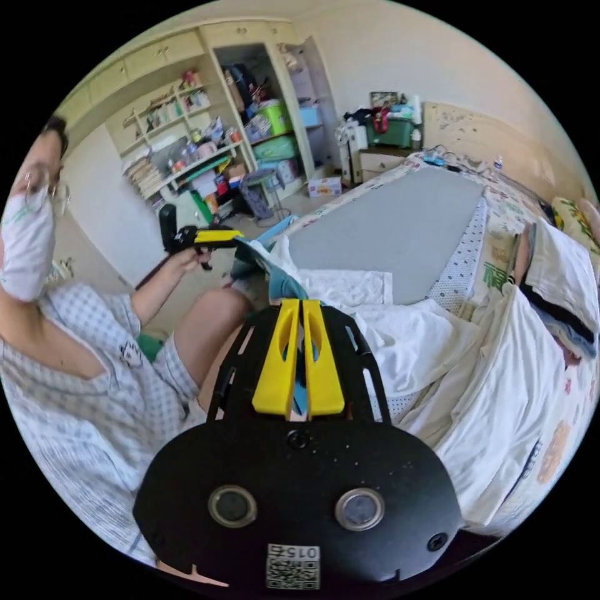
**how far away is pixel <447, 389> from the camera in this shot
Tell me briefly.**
Pixel <447, 389> appears at a camera distance of 23.7cm.

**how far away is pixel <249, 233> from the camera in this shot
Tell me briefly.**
Pixel <249, 233> appears at a camera distance of 196.9cm.

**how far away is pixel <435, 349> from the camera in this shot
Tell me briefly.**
Pixel <435, 349> appears at a camera distance of 29.1cm.

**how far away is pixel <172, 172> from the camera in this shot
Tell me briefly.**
Pixel <172, 172> appears at a camera distance of 142.3cm.

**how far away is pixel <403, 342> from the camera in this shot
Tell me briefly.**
Pixel <403, 342> appears at a camera distance of 29.0cm.

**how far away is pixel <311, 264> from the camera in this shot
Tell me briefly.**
Pixel <311, 264> appears at a camera distance of 51.6cm.

